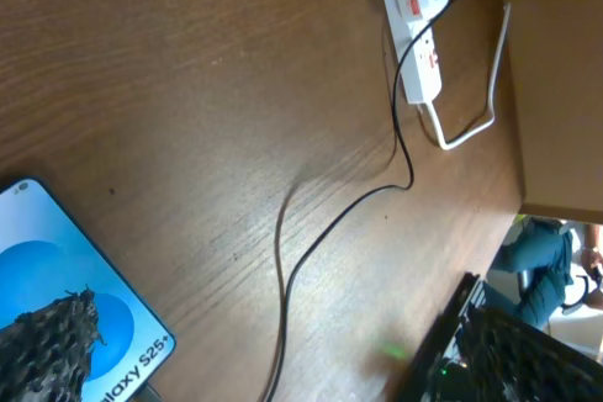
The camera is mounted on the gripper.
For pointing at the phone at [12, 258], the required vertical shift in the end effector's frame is down.
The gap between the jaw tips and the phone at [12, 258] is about 19.3 centimetres.
